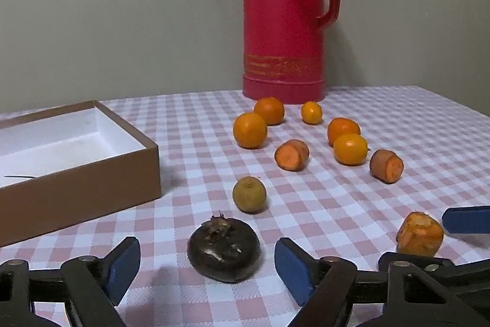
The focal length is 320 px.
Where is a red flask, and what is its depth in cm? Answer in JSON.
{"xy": [284, 10], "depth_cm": 46.6}
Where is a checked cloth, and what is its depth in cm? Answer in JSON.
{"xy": [402, 126], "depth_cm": 41.9}
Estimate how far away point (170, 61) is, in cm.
62.4
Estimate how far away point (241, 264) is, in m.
0.173
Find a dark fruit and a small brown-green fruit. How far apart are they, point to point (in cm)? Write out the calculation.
Dark fruit: at (224, 250), depth ≈ 17.4 cm
Small brown-green fruit: at (249, 194), depth ≈ 23.7 cm
Difference across the image ≈ 3.3 cm
Depth difference = 23.7 - 17.4 = 6.3 cm
Total distance = sqrt(difference across the image^2 + depth difference^2) = sqrt(3.3^2 + 6.3^2) = 7.1 cm
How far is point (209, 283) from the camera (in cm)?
18.0
